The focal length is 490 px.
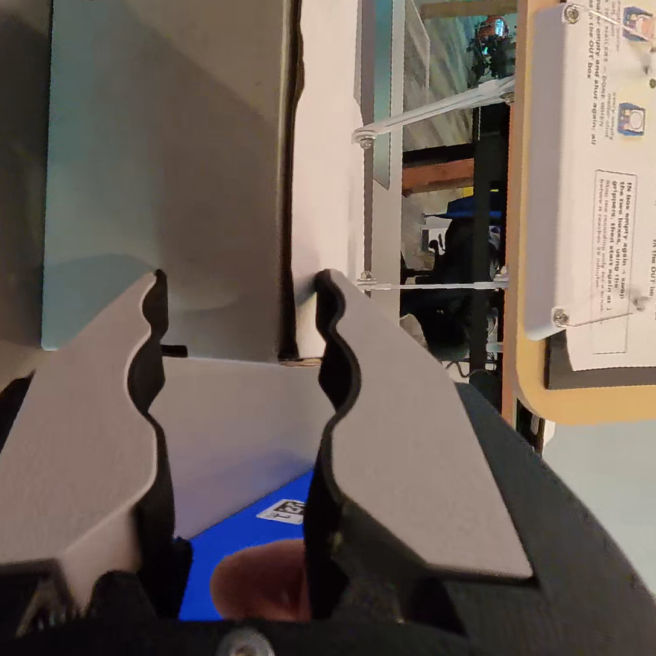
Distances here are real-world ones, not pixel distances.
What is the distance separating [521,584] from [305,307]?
91 mm

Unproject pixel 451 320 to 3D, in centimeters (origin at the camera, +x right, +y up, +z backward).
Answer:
(54.8, 3.8, -240.8)

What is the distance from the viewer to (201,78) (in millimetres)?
145

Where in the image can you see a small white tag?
[283,511]

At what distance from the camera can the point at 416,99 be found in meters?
3.918

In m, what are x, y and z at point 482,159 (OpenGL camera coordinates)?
(0.486, 0.559, -1.722)

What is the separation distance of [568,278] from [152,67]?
28.8cm

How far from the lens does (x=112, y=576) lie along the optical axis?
2.22 inches

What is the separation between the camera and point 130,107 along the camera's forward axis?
0.156m

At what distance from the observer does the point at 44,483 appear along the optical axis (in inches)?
2.60

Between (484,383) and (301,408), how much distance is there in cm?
144.7

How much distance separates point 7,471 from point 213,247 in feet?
0.296

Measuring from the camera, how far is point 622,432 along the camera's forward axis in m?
4.349

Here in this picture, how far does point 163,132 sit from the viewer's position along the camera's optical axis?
15.0 centimetres

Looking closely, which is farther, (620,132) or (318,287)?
(620,132)

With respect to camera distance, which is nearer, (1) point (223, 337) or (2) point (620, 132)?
(1) point (223, 337)

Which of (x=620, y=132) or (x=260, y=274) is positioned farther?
(x=620, y=132)

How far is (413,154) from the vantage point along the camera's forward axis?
208.0 centimetres
